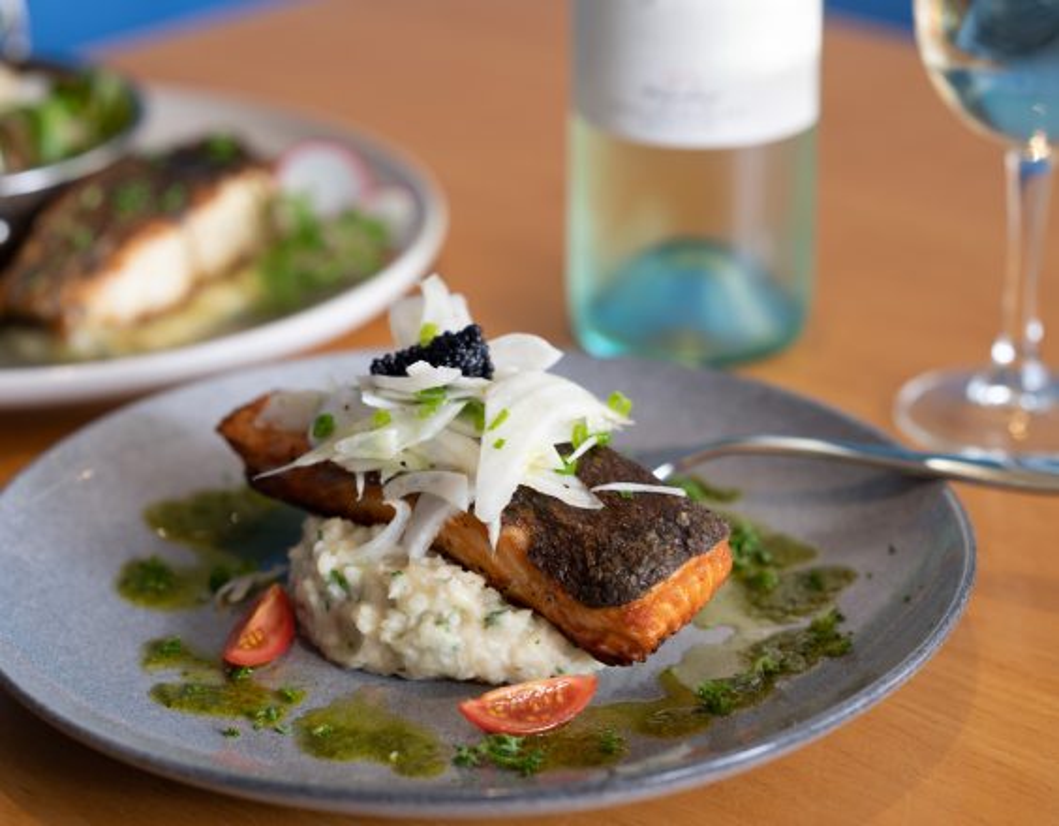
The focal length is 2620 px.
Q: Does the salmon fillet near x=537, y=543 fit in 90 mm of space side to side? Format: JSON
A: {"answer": true}
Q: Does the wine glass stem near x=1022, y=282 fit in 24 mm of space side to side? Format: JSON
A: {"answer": true}
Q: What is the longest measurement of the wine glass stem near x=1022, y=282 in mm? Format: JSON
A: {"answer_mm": 85}
